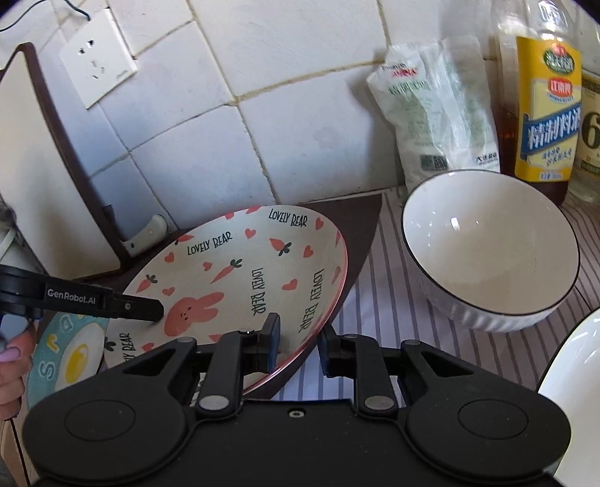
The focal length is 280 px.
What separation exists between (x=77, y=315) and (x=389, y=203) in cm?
40.6

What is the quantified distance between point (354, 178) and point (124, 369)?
269 mm

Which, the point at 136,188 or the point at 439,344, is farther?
the point at 136,188

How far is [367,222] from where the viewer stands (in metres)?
0.248

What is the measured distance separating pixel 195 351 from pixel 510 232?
20.0 cm

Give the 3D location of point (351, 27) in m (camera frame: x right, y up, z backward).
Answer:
(0.045, 0.193, -0.168)

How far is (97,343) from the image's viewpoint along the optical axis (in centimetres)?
24.3

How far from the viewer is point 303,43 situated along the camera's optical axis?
183 mm

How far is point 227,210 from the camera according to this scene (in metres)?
0.328

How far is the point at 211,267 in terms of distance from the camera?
0.227 metres

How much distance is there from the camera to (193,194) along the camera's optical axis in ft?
1.030

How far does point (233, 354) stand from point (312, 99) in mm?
229

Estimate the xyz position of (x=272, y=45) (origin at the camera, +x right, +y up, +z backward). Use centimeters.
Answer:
(-2.1, 18.4, -18.6)

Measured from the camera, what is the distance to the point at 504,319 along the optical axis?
0.100 meters

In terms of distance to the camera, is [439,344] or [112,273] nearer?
[439,344]

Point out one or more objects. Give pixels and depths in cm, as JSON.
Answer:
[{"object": "white ribbed bowl", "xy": [491, 255], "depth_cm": 16.3}, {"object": "white bag", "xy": [439, 105], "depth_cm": 18.0}]

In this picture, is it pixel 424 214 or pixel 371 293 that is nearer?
pixel 424 214

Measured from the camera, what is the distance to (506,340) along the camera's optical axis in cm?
13.7
